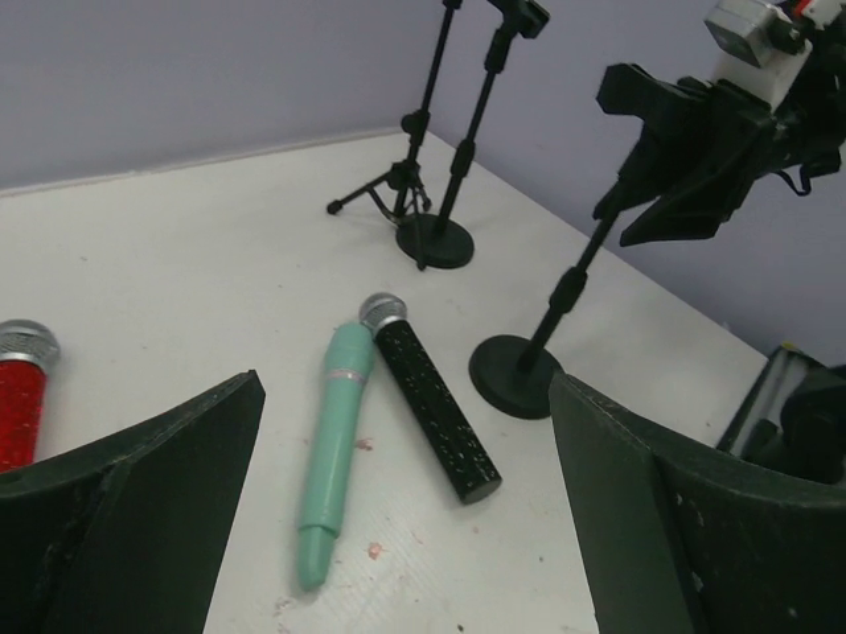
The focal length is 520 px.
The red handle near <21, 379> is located 359 millimeters from the end effector's fingertips.
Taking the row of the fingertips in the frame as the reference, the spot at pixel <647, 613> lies below it.
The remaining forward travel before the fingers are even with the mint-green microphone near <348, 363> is 187 millimeters.
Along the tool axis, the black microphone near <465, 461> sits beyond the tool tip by 105 millimeters.
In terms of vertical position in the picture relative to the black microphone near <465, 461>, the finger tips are further up.
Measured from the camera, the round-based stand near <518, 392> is 528 millimeters away.
